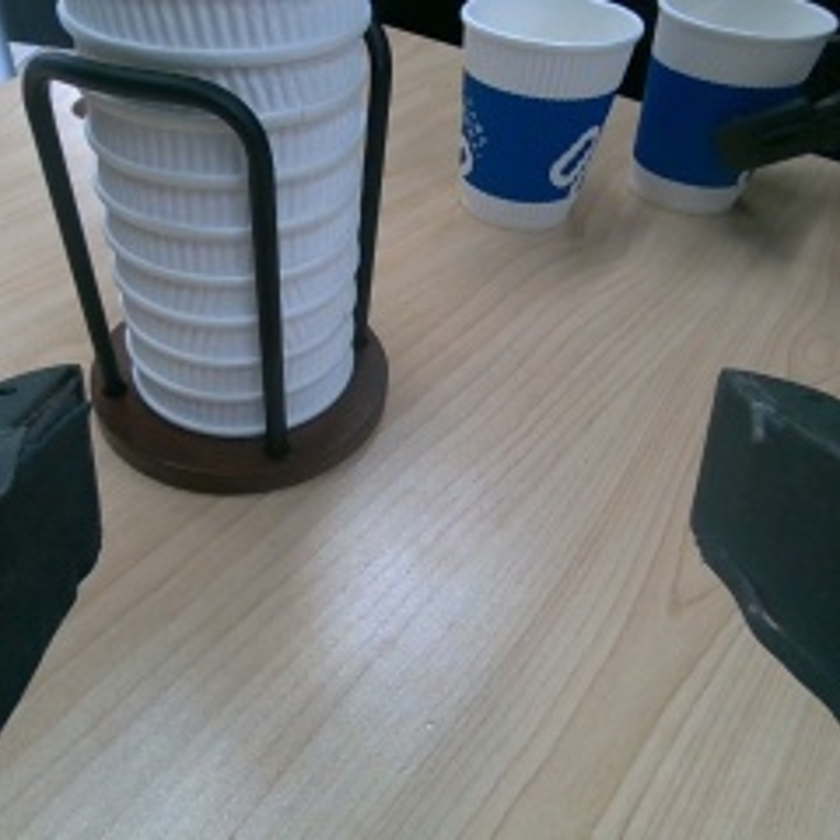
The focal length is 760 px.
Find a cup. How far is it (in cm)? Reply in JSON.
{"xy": [547, 47], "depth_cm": 30.9}
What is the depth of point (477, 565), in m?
0.233
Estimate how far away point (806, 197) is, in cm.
42.0
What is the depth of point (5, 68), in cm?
177.4
